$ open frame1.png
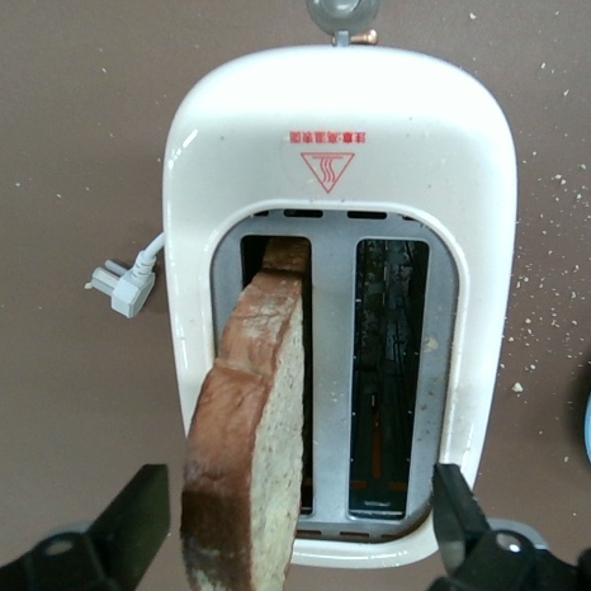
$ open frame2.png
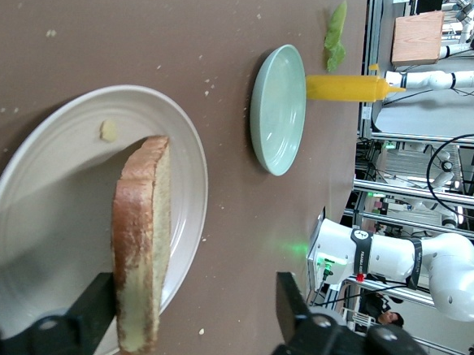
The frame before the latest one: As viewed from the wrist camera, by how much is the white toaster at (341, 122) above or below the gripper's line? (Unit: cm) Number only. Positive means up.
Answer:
11.6
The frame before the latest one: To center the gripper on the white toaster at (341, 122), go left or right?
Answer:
right
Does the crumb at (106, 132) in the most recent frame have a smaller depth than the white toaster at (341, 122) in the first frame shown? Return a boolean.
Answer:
False
